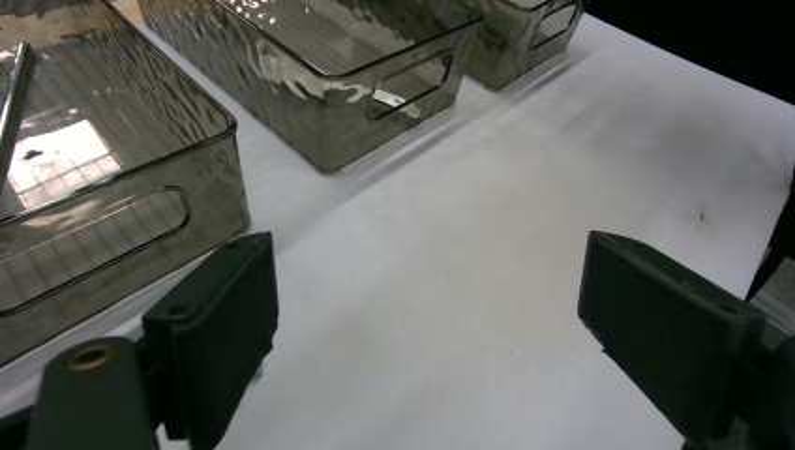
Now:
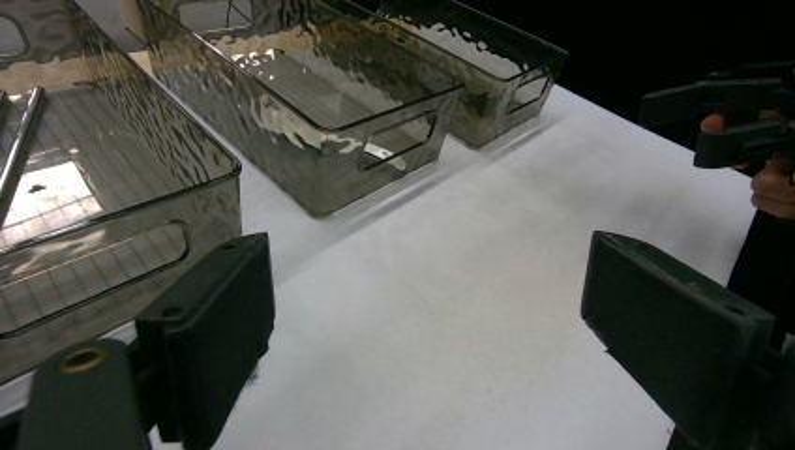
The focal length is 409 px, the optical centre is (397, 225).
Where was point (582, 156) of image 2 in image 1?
[613, 94]
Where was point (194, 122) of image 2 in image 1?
[183, 76]
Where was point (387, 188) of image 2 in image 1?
[400, 138]
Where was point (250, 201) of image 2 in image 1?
[254, 159]
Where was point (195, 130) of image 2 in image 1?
[186, 84]
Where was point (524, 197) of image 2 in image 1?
[548, 143]
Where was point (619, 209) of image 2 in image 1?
[654, 152]
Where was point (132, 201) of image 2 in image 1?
[129, 165]
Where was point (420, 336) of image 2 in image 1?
[439, 297]
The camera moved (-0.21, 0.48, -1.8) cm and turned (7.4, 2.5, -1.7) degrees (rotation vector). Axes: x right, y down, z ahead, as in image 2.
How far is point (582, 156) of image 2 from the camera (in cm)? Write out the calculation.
Same point in image 1: (613, 94)
Lens distortion: small
With the camera's turn undone = (613, 94) rotated by (-7.4, -2.5, 1.7) degrees = (587, 158)
Parallax in x = 587 - 582 = 5 px, too small to triangulate
Depth ≈ 44.9 cm
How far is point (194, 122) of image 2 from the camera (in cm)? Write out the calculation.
Same point in image 1: (183, 76)
Lens distortion: small
With the camera's turn undone = (183, 76) rotated by (-7.4, -2.5, 1.7) degrees = (172, 124)
Parallax in x = 172 - 194 = -22 px
Pixels from centre = 172 - 397 = -225 px
Depth = (focal length × move right - pixels from centre × move ahead) / parallax = (409 × (-0.21) - (-225) × (-1.8)) / (-22) = (-85.89 - 405) / (-22) = -490.89 / (-22) = 22.3 cm
